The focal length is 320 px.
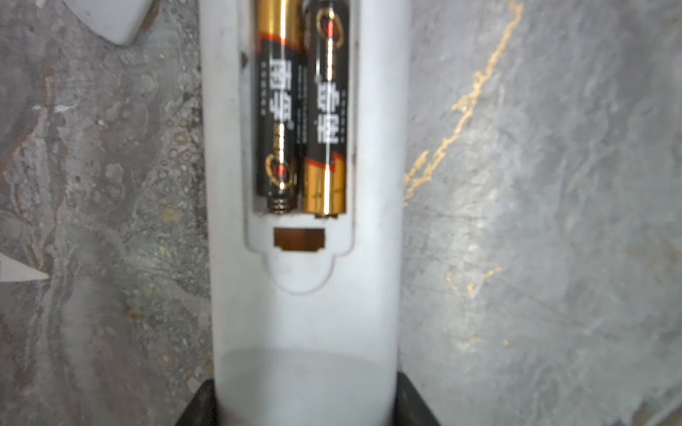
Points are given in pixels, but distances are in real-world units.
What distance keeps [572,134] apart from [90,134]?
13.4 centimetres

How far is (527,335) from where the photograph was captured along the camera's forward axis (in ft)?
0.319

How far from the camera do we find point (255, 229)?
2.85 inches

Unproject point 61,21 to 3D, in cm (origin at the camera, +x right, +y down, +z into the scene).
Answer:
(-8.2, -5.3, 8.4)

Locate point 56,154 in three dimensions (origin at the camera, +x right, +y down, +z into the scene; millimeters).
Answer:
(-88, -17, 89)

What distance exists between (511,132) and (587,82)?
0.020 meters

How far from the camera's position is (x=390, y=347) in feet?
0.261

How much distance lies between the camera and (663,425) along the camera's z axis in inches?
3.96

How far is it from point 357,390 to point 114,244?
0.270ft

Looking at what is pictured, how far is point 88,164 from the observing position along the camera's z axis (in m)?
0.090

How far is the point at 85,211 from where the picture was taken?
0.300ft

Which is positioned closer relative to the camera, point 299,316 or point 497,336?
point 299,316

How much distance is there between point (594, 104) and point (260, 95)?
8.3 centimetres

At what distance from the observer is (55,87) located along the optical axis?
0.087 metres

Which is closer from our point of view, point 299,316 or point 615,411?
point 299,316

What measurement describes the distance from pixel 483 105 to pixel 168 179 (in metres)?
0.090

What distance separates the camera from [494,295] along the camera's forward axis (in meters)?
0.096

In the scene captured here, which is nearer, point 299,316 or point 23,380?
point 299,316

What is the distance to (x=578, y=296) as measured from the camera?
96 mm

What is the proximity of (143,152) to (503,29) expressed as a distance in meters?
0.103

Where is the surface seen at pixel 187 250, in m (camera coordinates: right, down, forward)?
(-0.047, 0.011, 0.093)
